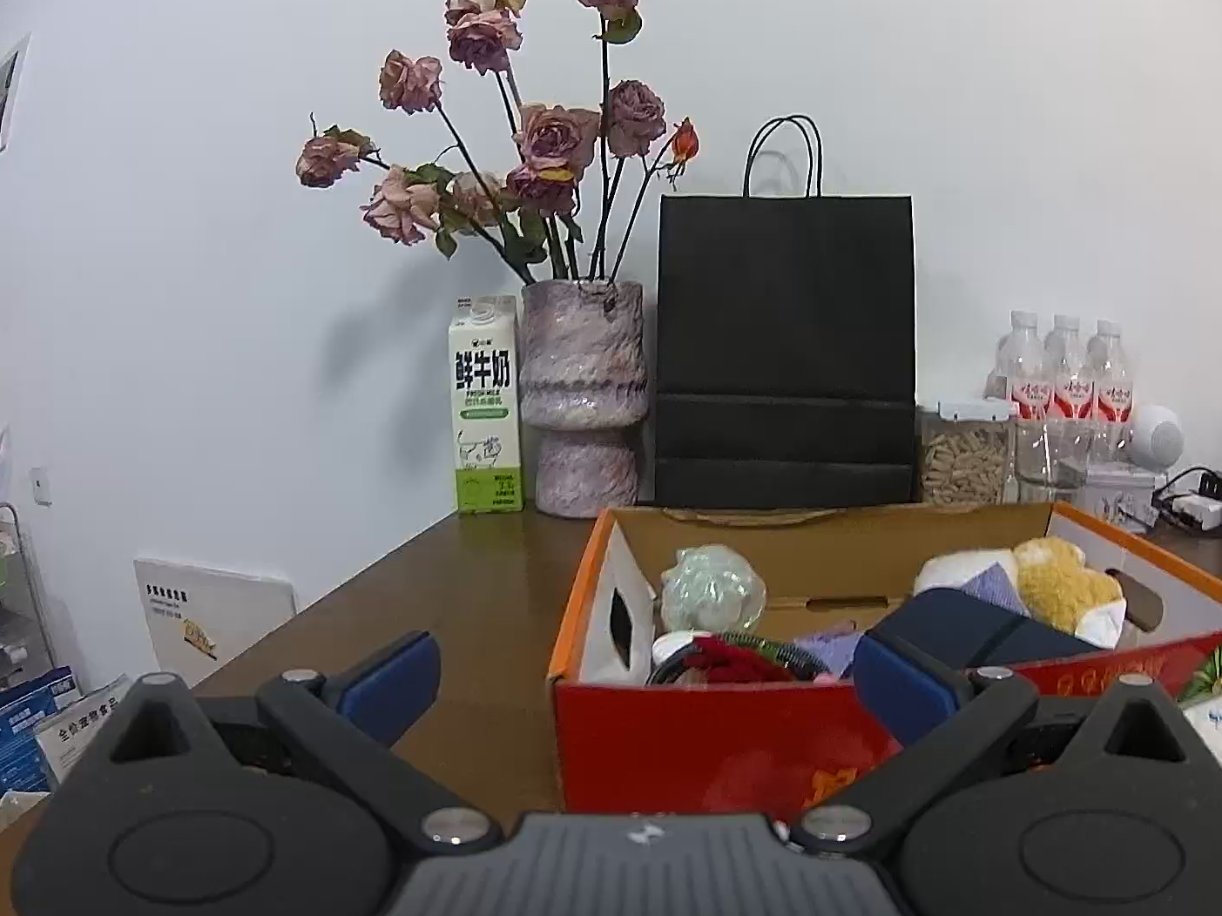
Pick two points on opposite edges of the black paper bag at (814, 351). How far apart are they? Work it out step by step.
Real size ≈ 25.3 cm
Endpoints: (658, 351), (914, 351)
Size in pixels = 914 - 658 = 256 px
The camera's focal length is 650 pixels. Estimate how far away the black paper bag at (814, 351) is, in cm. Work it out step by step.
Depth = focal length · real size / size in pixels = 650 · 25.3 / 256 = 64.2 cm
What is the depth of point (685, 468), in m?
0.646
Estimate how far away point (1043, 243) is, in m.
0.641
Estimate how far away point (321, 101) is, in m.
0.739
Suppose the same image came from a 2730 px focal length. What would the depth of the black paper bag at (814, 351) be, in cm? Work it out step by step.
Depth = focal length · real size / size in pixels = 2730 · 25.3 / 256 = 269.8 cm
